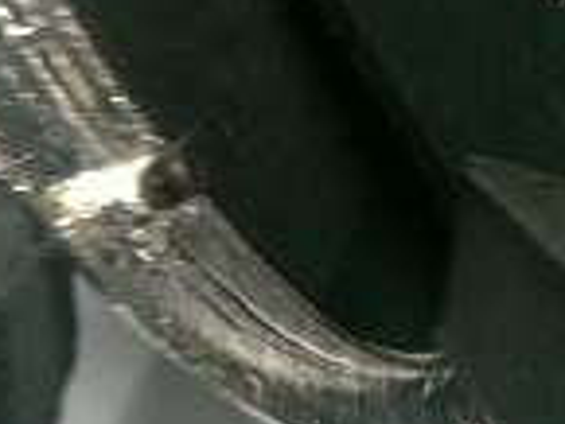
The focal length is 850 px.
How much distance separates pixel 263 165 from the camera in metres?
0.102

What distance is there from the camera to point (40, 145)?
0.082 meters

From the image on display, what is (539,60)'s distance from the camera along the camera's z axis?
0.442ft

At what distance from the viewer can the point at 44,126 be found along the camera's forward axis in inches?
3.21

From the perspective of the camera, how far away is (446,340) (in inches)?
4.21

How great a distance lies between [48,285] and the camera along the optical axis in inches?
3.37

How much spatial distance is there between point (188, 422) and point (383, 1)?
7.4 centimetres

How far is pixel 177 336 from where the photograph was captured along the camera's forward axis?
0.091 metres

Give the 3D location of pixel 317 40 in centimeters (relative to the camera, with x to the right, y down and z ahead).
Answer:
(0.4, -2.0, 10.1)

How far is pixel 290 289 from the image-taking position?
103 mm

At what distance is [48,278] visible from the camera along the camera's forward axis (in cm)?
8.6

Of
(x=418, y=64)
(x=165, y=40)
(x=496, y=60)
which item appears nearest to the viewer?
(x=165, y=40)

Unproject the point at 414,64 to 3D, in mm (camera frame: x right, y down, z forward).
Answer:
(16, -18, 106)

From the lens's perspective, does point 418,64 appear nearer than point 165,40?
No

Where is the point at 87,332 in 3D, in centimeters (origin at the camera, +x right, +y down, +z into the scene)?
(-3.4, 2.1, 14.3)

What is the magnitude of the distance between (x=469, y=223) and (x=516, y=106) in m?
0.035

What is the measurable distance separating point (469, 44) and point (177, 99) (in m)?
0.054

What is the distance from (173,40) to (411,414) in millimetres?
56

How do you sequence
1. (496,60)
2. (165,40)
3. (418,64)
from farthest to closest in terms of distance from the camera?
(496,60)
(418,64)
(165,40)

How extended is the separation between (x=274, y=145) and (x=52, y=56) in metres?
0.030

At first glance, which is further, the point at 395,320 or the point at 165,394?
the point at 165,394

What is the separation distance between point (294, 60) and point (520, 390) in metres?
0.044
